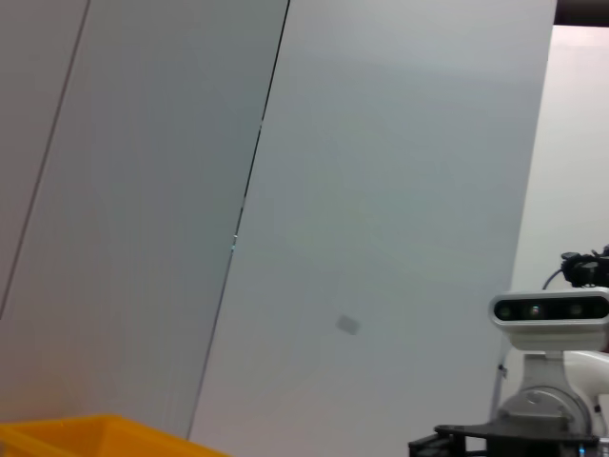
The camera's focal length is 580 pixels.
the depth at point (x=339, y=60)? Roughly is fine. 89 cm
From the camera's point of view, is point (x=451, y=301) or point (x=112, y=196) farther away? point (x=451, y=301)
What depth does the camera see point (x=91, y=410) at? Roughly is fine. 63 cm
Give me the direct distance from point (x=91, y=410) to point (x=451, y=301). Roughly is fine. 47 cm
Tell me how far into the scene point (x=163, y=418) sits, measured from the camera. Roughly is fine. 78 cm
What's the depth of point (x=285, y=318) in this frame? Roughly is fine. 85 cm
